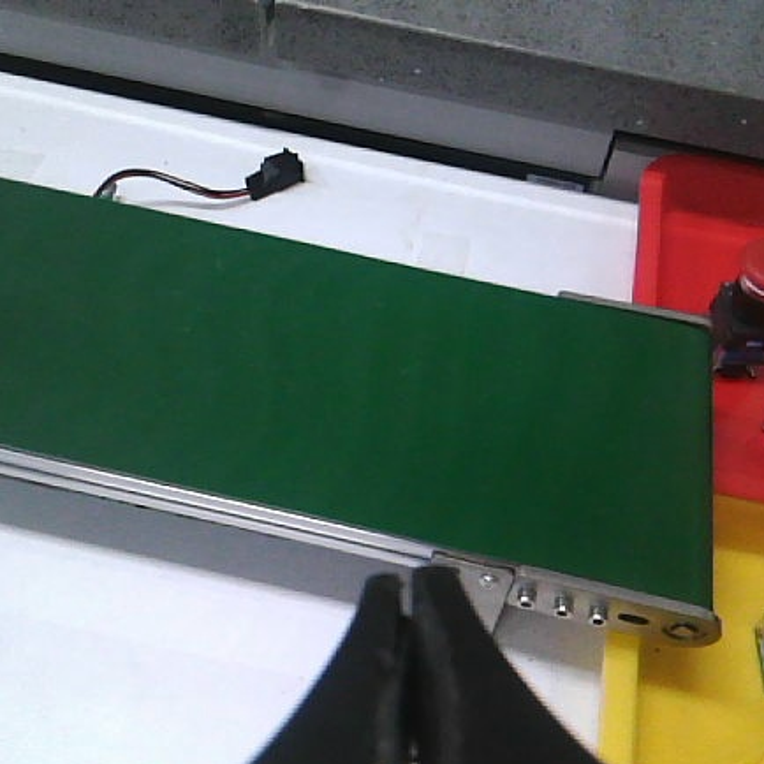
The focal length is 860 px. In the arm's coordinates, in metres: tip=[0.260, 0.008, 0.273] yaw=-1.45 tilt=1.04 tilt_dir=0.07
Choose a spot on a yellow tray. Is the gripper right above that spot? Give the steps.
Yellow tray: at (687, 720)
Where the gripper would land: below the image
Gap right in the image ≈ 0.137 m
Gap up in the image ≈ 0.081 m
Image right, in the arm's axes = (cos(yaw), sin(yaw)) = (cos(-1.45), sin(-1.45)) = (0.121, -0.993)
Image up, in the arm's axes = (-sin(yaw), cos(yaw)) = (0.993, 0.121)
Move = gap right * image right + gap up * image up = 0.137 * (0.121, -0.993) + 0.081 * (0.993, 0.121) = (0.097, -0.126) m
Target = tip + move = (0.260, 0.008) + (0.097, -0.126) = (0.357, -0.118) m
Length of the move = sqrt(0.097^2 + (-0.126)^2) = 0.159 m
Lined up (within 0.02 m)? 0.159 >= 0.02, so no
